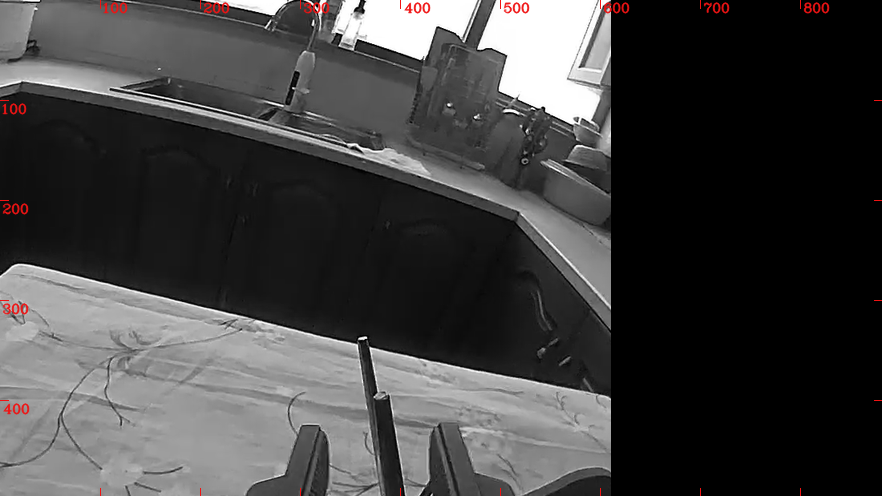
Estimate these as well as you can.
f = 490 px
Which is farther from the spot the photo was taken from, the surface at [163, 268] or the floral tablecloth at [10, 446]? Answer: surface at [163, 268]
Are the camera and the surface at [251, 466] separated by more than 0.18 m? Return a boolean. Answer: True
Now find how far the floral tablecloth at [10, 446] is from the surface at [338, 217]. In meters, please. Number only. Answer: 1.15
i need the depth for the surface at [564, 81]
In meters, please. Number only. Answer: 1.86
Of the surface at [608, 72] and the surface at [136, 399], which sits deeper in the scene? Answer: surface at [608, 72]
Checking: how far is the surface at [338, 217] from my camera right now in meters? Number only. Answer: 1.39
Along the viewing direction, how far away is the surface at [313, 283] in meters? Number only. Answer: 1.47
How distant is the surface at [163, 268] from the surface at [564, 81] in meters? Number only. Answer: 1.73
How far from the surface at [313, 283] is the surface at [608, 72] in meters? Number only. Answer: 1.29
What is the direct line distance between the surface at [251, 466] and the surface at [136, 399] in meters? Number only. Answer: 0.11
